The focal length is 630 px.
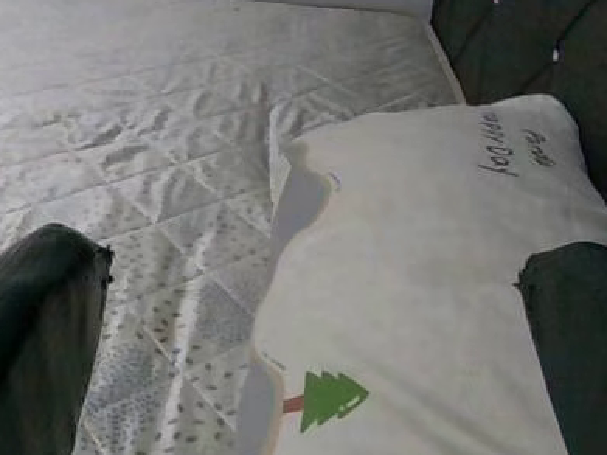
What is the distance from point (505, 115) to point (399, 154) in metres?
0.152

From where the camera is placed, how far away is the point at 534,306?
0.105 metres

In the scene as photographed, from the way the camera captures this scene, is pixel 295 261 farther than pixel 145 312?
No

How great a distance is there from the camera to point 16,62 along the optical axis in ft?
3.210

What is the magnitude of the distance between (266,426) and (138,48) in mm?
848

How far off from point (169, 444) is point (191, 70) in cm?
69.9

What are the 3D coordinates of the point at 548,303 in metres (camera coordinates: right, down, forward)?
(0.037, 0.012, 0.100)

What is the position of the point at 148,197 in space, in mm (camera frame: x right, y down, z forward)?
(-179, -34, 726)

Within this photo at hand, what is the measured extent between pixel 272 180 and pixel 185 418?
364 mm

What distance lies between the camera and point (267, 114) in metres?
0.933

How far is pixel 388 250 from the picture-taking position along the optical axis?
0.446 meters

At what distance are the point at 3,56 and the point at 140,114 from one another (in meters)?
0.294

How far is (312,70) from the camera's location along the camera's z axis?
1.076 metres

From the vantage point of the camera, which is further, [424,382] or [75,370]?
[424,382]

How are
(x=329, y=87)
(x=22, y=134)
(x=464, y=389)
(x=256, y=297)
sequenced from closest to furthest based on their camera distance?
(x=464, y=389) < (x=256, y=297) < (x=22, y=134) < (x=329, y=87)

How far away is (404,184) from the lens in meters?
0.508

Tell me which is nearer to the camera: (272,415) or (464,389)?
(464,389)

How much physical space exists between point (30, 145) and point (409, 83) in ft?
1.988

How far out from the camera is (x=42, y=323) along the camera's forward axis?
0.072 metres

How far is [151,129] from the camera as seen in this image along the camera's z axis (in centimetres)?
85.5

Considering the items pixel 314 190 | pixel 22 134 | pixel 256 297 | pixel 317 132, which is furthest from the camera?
pixel 22 134

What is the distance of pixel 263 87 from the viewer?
39.38 inches

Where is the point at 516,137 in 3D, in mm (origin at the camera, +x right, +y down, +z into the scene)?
(191, -81, 589)
